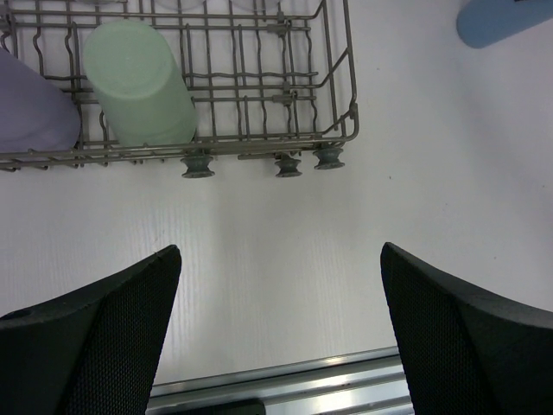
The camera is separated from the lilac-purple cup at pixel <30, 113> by 26.6 cm.
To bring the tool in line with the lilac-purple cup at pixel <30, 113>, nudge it left.
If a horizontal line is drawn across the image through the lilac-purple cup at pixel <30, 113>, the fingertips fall below it.
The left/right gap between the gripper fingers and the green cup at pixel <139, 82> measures 9.7 cm to the left.
